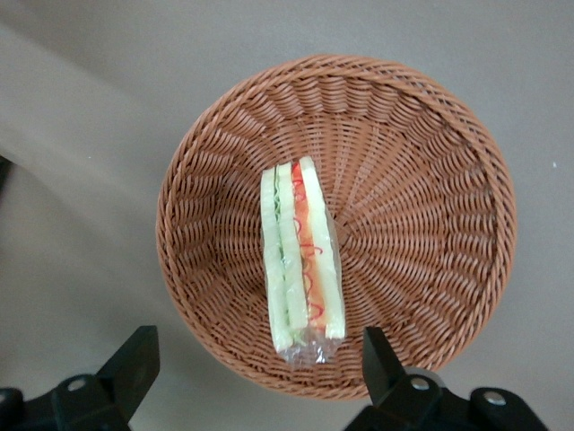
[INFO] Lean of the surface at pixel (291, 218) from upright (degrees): 48
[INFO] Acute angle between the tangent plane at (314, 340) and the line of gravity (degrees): 82
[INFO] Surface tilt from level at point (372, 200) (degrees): 0
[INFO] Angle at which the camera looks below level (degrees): 77
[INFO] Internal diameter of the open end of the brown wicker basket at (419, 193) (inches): 10.7
